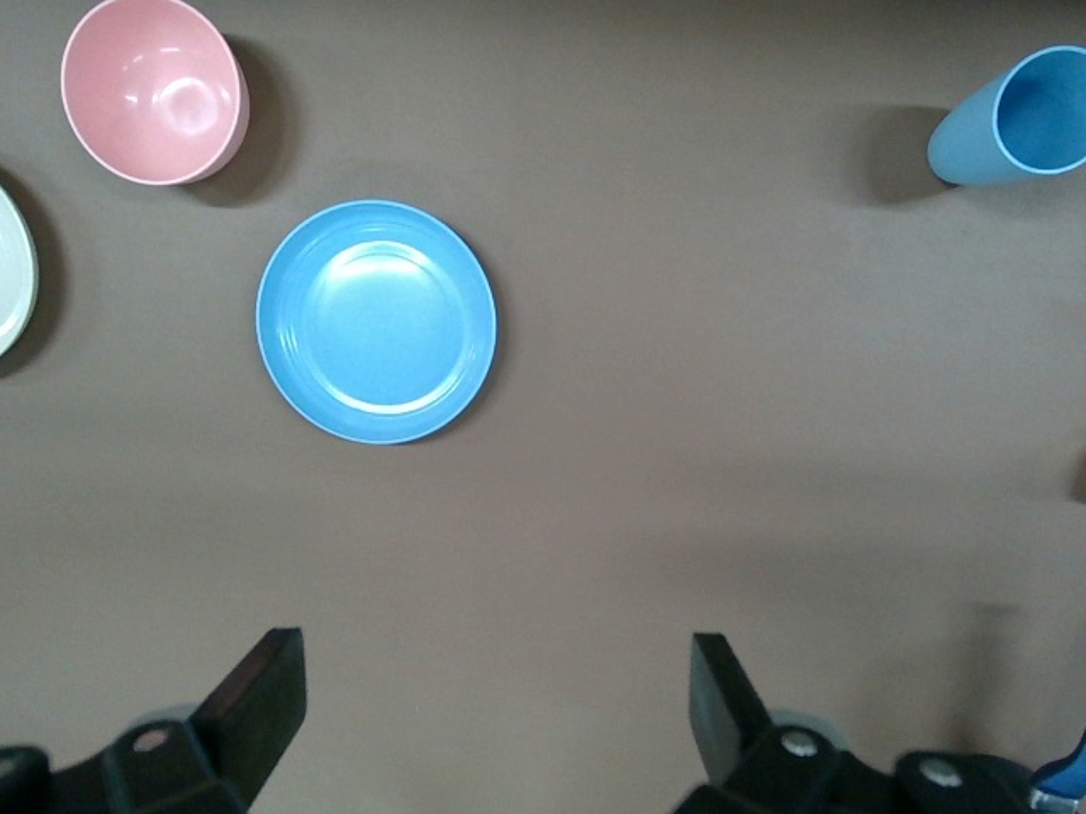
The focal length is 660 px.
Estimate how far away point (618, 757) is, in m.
0.607
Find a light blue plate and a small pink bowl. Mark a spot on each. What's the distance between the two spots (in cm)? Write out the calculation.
Light blue plate: at (374, 321), depth ≈ 54.9 cm
Small pink bowl: at (151, 89), depth ≈ 52.1 cm
Offset in the image plane ≈ 25.2 cm
Depth offset = 54.9 − 52.1 = 2.8 cm
Distance = √(offset in the image plane² + depth offset²) = √(25.2² + 2.8²) = 25.4 cm
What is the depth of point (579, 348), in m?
0.550
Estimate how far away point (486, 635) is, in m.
0.593
